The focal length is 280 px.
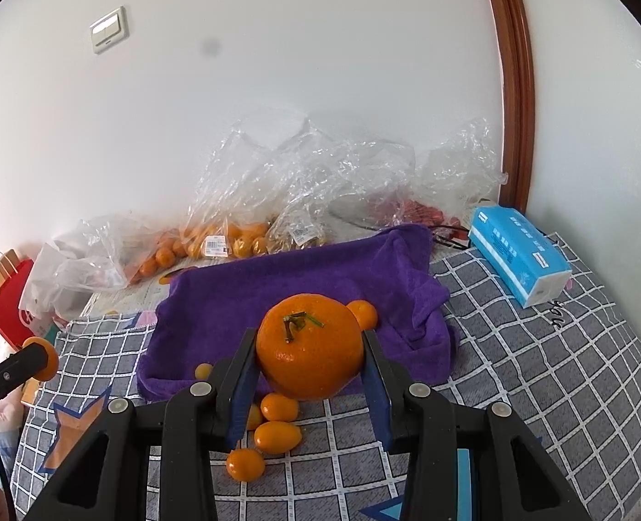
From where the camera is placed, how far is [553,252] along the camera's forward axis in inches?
10.93

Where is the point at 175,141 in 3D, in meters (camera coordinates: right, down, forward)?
(-0.276, -0.229, 0.455)

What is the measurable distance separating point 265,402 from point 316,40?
53.6 centimetres

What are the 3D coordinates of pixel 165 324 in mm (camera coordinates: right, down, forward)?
(-197, 82, 314)

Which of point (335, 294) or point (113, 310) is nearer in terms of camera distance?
point (335, 294)

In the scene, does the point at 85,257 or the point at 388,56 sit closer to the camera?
the point at 85,257

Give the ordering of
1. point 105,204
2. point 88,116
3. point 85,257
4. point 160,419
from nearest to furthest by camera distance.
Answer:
point 160,419 → point 85,257 → point 88,116 → point 105,204

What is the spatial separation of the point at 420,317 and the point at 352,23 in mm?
486

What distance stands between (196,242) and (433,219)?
0.420 metres

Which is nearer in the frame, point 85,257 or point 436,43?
point 85,257

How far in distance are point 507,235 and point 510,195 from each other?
320mm

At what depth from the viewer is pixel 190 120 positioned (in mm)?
437

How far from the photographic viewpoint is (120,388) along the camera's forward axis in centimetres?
27.1

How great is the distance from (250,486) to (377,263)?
316 millimetres

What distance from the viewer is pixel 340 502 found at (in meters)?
0.163

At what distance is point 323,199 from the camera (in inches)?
16.43

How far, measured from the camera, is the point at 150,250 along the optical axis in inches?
18.16

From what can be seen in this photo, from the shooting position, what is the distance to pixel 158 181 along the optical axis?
19.44 inches

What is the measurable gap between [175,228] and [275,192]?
0.819 feet

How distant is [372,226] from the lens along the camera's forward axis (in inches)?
17.43

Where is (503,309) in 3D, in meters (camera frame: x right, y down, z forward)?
(0.220, 0.058, 0.284)

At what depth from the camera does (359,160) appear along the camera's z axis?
0.309 meters

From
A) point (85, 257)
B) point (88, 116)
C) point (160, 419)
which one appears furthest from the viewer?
point (88, 116)
